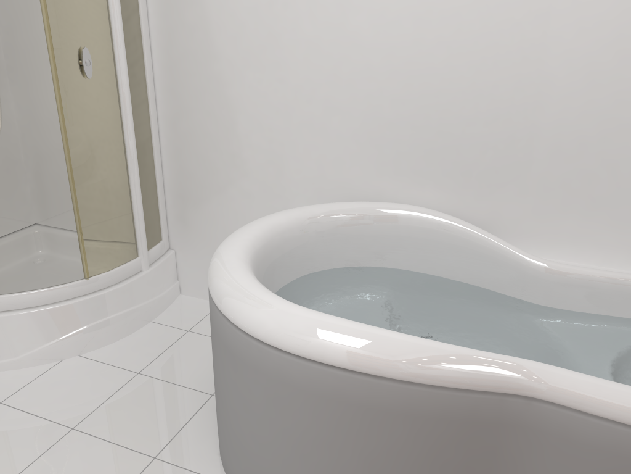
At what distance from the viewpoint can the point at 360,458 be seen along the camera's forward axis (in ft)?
4.15

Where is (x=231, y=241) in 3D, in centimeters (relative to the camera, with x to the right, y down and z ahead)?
(-25, 1, 165)

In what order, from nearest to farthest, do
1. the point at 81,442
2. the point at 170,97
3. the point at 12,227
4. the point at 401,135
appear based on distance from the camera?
the point at 81,442 → the point at 401,135 → the point at 170,97 → the point at 12,227

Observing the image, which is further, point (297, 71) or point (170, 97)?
point (170, 97)

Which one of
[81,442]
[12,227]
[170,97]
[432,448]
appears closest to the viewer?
[432,448]

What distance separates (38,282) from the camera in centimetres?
257

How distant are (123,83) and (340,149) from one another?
34.4 inches

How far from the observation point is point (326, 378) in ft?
3.96

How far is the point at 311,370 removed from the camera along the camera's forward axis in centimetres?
122

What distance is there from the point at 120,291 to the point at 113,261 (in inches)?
5.0

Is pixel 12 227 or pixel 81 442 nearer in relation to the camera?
pixel 81 442

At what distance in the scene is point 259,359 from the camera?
1.29 m

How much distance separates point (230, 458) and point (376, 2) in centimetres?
155

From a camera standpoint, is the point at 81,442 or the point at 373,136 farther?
the point at 373,136

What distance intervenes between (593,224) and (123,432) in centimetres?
173

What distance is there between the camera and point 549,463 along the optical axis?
1238 mm

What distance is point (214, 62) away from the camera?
2.20 meters

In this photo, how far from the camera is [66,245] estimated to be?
9.23ft

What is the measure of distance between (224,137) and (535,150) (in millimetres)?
1223

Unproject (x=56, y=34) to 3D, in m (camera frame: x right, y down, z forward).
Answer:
(-0.88, -0.68, 1.85)

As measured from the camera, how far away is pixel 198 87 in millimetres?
2269

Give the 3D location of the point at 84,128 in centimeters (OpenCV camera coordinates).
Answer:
(-85, -40, 201)

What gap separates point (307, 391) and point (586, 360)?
0.79m
